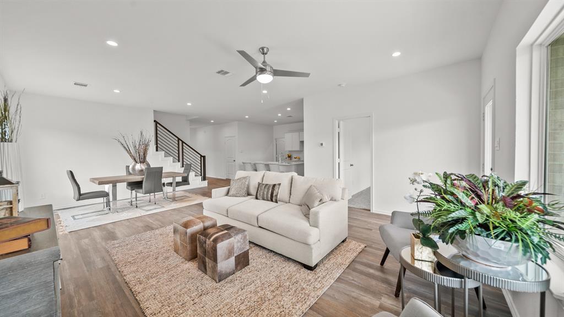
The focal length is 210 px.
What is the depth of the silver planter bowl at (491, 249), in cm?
98.9
